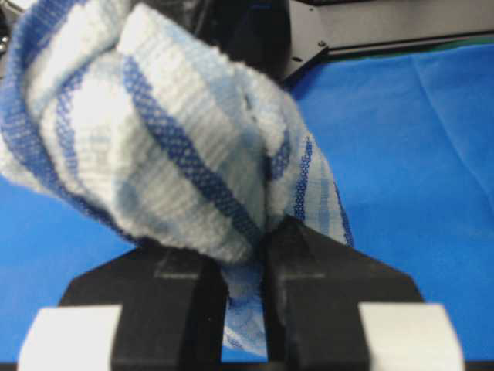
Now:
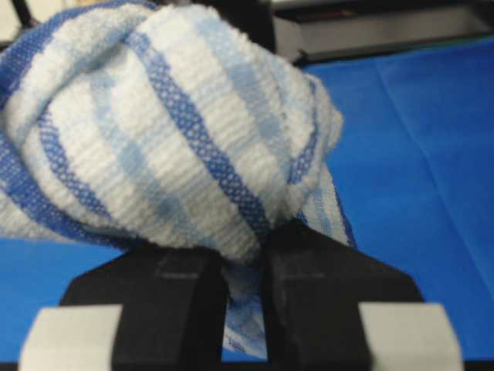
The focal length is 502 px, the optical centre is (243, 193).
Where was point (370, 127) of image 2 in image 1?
[411, 144]
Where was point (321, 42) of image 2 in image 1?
[344, 33]
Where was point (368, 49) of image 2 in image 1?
[402, 42]
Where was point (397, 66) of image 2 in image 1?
[438, 64]
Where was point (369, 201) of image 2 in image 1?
[415, 246]
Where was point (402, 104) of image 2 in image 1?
[448, 114]
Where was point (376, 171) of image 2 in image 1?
[421, 205]
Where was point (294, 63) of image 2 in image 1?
[314, 59]
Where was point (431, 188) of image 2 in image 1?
out of view
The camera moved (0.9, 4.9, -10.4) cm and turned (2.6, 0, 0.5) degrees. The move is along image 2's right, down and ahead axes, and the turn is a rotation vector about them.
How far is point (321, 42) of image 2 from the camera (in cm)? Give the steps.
Same point in image 1: (344, 33)
Lens distortion: small
Corrected for the turn = (344, 33) rotated by (-2.6, 0, -0.5) degrees = (341, 57)
Disparity in x = 341 - 321 = 20 px
Pixels from centre = 341 - 243 = 98 px
Depth = (focal length * move right - pixels from centre * move ahead) / disparity = (502 * 0.9 - 98 * (-10.4)) / 20 = (451.8 - (-1019.2)) / 20 = 1471 / 20 = 73.5 cm
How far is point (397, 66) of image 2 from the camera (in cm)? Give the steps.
Same point in image 1: (438, 64)
Lens distortion: small
Corrected for the turn = (438, 64) rotated by (-2.6, 0, -0.5) degrees = (435, 86)
Disparity in x = 435 - 397 = 38 px
Pixels from centre = 435 - 243 = 192 px
Depth = (focal length * move right - pixels from centre * move ahead) / disparity = (502 * 0.9 - 192 * (-10.4)) / 38 = (451.8 - (-1996.8)) / 38 = 2448.6 / 38 = 64.4 cm
